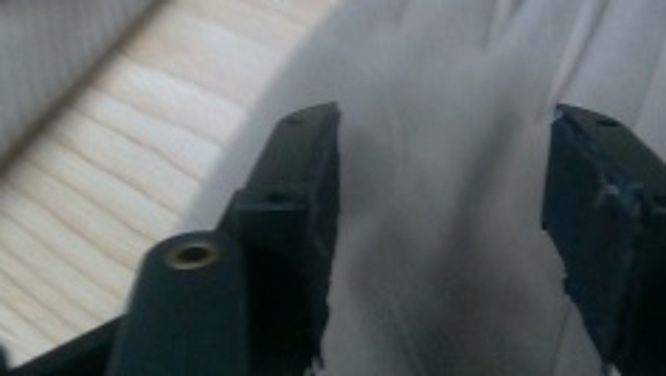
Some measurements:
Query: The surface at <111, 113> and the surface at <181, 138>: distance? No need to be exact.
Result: ~20 millimetres.
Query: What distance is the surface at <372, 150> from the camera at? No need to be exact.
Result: ~129 millimetres.
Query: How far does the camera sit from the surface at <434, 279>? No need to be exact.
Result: ~110 millimetres.
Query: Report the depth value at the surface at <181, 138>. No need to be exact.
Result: ~152 millimetres.
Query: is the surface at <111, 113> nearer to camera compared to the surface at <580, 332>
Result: No.
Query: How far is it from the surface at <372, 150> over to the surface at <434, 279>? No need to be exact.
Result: ~32 millimetres.
